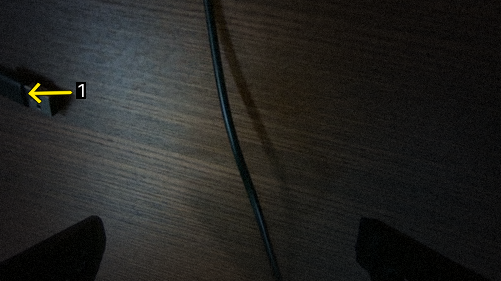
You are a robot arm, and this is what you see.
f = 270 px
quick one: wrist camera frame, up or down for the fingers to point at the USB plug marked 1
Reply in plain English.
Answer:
Needs to go up.
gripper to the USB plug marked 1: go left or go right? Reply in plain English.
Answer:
Left.
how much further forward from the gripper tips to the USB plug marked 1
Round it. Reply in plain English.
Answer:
Roughly 4 cm ahead of the tips.
